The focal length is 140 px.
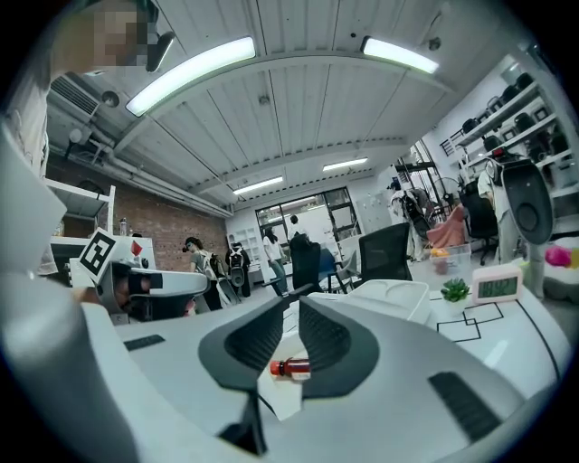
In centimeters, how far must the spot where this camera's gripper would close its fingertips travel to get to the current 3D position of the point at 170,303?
14.1

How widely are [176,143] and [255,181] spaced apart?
2.157m

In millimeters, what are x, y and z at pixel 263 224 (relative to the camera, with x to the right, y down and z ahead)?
(-788, -115, 4236)

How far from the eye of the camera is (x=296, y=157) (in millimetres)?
2721

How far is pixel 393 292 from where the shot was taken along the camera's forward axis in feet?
0.910

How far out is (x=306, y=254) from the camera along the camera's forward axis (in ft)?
4.663

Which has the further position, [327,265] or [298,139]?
[298,139]

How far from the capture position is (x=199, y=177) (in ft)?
8.445

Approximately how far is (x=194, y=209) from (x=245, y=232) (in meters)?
1.698

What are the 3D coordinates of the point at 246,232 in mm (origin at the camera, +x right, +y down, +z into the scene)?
(-1350, 144, 4246)

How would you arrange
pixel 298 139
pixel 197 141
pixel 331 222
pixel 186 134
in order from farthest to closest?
1. pixel 331 222
2. pixel 298 139
3. pixel 197 141
4. pixel 186 134

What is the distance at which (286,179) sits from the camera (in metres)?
3.840

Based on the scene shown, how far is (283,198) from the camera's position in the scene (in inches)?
168.35

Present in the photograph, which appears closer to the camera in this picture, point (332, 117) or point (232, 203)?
point (332, 117)

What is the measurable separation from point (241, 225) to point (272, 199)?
133.4cm

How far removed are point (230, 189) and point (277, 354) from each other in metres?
3.828

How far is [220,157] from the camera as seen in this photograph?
2240mm

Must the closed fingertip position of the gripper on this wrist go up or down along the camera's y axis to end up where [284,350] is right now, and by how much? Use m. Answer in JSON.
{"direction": "down", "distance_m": 0.229}

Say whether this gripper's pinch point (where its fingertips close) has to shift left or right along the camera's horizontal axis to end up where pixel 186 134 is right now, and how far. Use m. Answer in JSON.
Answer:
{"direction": "left", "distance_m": 1.466}

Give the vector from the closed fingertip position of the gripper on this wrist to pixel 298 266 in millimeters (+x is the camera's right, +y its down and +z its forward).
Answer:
(123, 380, 1409)

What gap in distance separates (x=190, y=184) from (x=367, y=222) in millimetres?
4892

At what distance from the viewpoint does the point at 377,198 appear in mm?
3820

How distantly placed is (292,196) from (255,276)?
2814 mm

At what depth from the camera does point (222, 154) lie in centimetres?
216.3

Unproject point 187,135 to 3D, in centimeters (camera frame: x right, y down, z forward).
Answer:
(-147.3, -136.1, 148.4)

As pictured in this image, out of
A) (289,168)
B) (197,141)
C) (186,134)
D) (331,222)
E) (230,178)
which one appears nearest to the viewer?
(186,134)

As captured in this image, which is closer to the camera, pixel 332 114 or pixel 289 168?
pixel 332 114
